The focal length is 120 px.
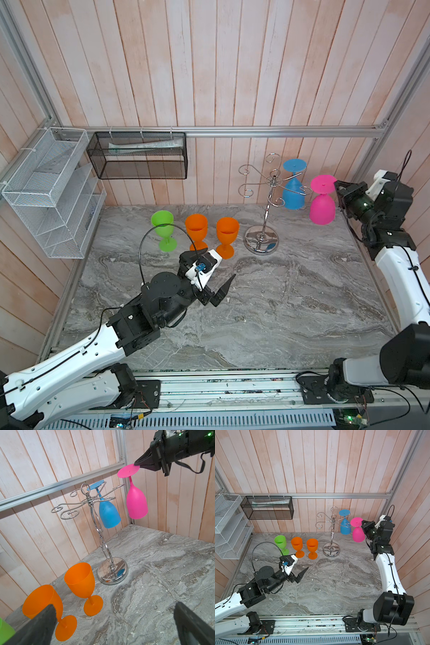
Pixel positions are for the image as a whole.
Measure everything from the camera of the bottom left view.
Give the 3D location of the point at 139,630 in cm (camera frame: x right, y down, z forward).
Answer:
(9.7, 26.0, 34.5)

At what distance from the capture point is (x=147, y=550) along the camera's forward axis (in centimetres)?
61.8

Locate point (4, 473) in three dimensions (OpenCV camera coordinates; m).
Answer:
(-0.371, -0.217, 0.465)

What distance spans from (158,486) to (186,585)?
1.706ft

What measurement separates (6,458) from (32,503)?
15.4 centimetres

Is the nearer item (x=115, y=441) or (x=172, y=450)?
(x=172, y=450)

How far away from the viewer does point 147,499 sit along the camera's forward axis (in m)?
0.780

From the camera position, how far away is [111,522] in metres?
0.508

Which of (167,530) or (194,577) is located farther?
(167,530)

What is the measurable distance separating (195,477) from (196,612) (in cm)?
53.6

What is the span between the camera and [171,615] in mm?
354

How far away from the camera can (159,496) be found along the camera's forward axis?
712mm

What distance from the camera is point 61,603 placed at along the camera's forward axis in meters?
0.360

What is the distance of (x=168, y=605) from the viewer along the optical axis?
37.9cm

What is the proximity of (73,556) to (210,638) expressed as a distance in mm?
692

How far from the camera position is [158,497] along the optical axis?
2.361ft

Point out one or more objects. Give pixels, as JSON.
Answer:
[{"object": "pink wine glass", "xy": [137, 504]}, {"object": "chrome wine glass rack", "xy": [104, 544]}, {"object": "blue wine glass", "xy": [108, 514]}]

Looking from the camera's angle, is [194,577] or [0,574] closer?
[194,577]
